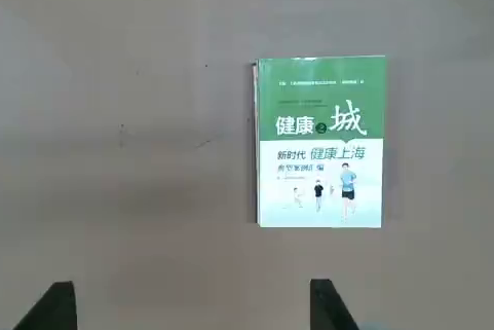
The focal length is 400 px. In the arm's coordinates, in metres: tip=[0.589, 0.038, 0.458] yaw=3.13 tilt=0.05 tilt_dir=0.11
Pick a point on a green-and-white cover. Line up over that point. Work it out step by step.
Green-and-white cover: at (320, 107)
Spot straight below the gripper: (226, 142)
Gap right in the image ≈ 0.130 m
Gap up in the image ≈ 0.055 m
Image right, in the arm's axes = (cos(yaw), sin(yaw)) = (cos(3.13), sin(3.13)) = (-1.000, 0.012)
Image up, in the arm's axes = (-sin(yaw), cos(yaw)) = (-0.012, -1.000)
Move = gap right × image right + gap up × image up = 0.130 × (-1.000, 0.012) + 0.055 × (-0.012, -1.000) = (-0.131, -0.053) m
Target = tip + move = (0.589, 0.038) + (-0.131, -0.053) = (0.458, -0.015) m
Length of the move = √((-0.131)² + (-0.053)²) = 0.141 m
Lined up before moving (within 0.02 m)? 0.141 ≥ 0.02, so no
